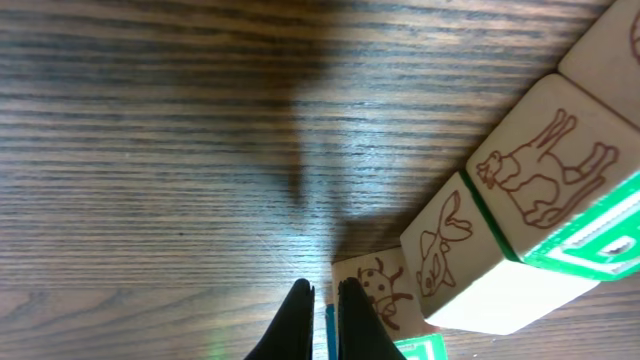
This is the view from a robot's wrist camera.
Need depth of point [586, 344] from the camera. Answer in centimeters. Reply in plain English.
Around 18.3 cm.
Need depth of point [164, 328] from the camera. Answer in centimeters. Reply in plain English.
Around 14.4 cm.
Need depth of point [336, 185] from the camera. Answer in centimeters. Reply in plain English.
Around 9.0 cm.
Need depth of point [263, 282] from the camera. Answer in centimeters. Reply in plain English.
Around 12.2 cm.
